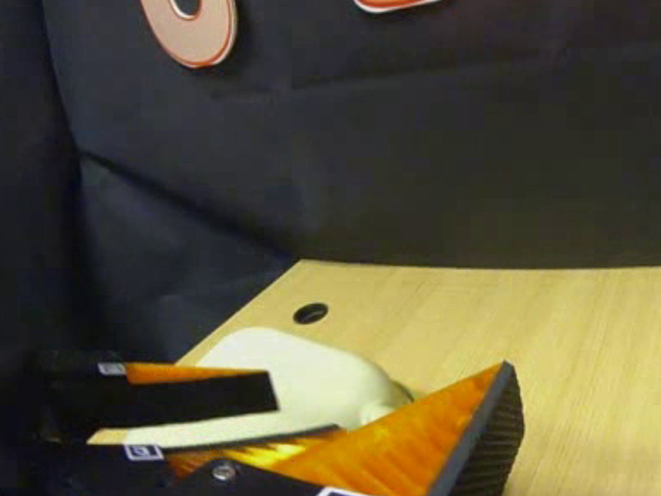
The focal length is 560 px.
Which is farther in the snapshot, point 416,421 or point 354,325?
point 354,325

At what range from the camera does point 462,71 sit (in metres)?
0.46

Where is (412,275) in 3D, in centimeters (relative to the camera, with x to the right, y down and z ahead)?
(10.7, 3.9, 71.8)

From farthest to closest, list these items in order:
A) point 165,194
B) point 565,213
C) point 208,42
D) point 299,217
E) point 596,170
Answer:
point 165,194, point 299,217, point 208,42, point 565,213, point 596,170

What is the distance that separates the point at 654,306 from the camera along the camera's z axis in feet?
1.54

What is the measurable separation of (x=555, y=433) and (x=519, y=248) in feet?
0.84

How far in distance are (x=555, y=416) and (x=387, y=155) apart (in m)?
0.34

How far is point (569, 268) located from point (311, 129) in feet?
1.12

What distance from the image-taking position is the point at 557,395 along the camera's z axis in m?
0.44

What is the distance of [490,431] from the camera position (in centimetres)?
13.1

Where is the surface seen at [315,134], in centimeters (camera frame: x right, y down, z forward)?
(-2.1, -14.1, 62.4)

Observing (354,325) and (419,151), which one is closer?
(419,151)

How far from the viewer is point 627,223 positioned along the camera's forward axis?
1.593 feet

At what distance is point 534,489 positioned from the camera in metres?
0.37

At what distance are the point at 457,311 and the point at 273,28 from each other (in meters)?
0.40

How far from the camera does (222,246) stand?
89.6cm

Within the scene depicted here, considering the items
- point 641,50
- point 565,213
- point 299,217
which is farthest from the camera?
point 299,217

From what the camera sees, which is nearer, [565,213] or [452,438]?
[452,438]

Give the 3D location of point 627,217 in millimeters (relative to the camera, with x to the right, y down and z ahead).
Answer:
(289, -30, 479)

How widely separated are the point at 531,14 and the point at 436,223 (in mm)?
307

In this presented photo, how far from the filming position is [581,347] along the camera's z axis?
1.569ft

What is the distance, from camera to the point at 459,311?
0.61 metres

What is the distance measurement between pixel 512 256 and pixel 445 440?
0.52 metres
